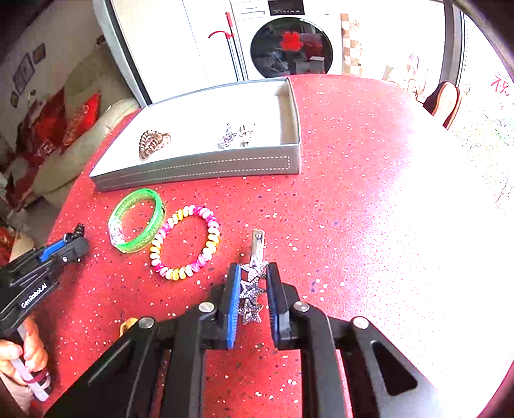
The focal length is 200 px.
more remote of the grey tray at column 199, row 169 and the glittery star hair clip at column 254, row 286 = grey tray
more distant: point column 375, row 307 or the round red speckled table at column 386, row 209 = round red speckled table at column 386, row 209
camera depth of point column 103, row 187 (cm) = 23
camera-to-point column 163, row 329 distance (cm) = 6
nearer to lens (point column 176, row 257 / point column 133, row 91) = point column 176, row 257
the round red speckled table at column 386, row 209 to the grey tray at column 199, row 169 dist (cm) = 19
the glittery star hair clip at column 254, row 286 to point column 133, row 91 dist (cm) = 124
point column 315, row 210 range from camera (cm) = 16
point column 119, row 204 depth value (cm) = 19
